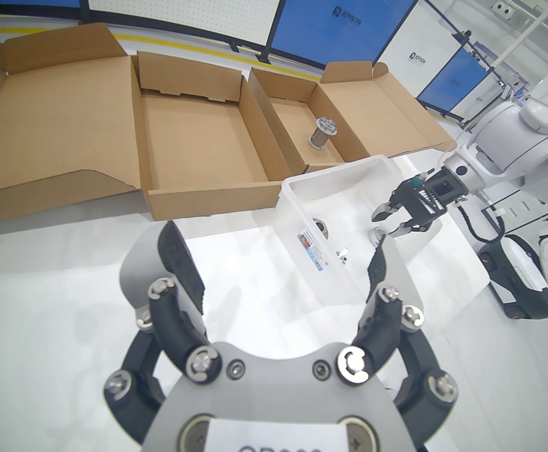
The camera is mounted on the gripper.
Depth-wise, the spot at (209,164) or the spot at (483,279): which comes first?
the spot at (209,164)

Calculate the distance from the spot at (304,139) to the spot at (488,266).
1.878m

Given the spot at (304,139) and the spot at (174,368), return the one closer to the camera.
the spot at (174,368)

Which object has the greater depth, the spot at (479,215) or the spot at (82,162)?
the spot at (479,215)

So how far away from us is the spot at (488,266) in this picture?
1.425m

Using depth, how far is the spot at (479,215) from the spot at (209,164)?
2.684m

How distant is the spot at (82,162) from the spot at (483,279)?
0.864m

